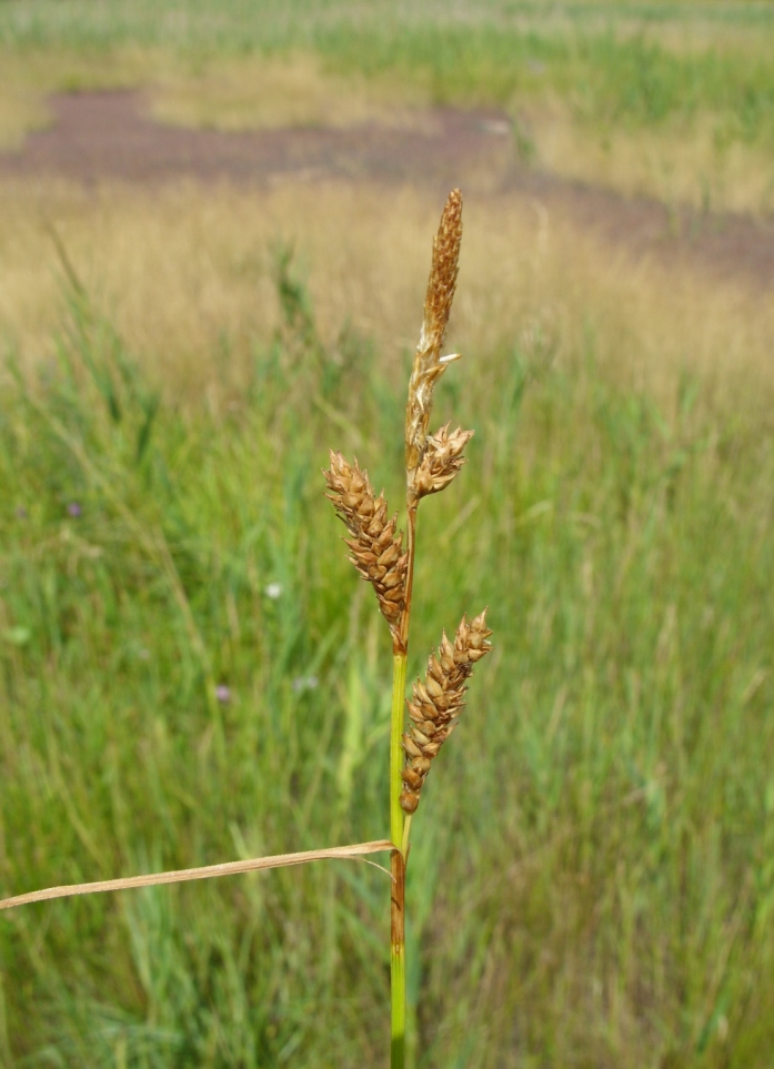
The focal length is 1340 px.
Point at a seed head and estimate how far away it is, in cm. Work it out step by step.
Position in the image: (434, 328)
Opposite edges: (410, 472), (456, 190)
Size in pixels = √((456 − 410)² + (472 − 190)²) = 286 px
Physical size ≈ 2.7 cm
Depth = focal length × physical size / size in pixels = 1340 × 2.7 / 286 = 12.7 cm
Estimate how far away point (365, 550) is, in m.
0.130
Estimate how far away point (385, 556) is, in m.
0.130
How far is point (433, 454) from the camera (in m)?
0.131
